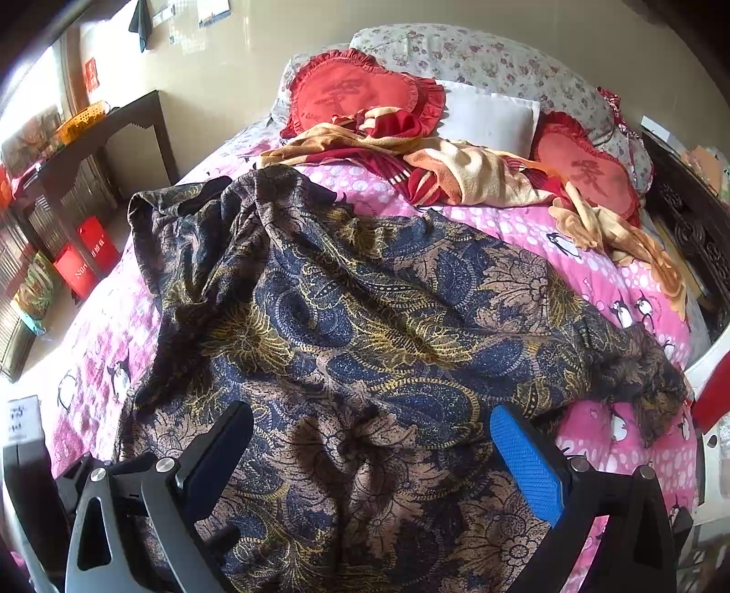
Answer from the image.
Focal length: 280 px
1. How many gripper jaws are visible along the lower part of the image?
Two jaws
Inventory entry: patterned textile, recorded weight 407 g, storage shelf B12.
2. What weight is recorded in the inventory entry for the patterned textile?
407 g
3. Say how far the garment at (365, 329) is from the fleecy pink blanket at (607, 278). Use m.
~0.321 meters
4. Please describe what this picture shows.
The picture shows a dark, ornately patterned garment spread over a bed with pink bedding, with pillows and a crumpled cloth near the headboard and gripper jaws in the foreground.
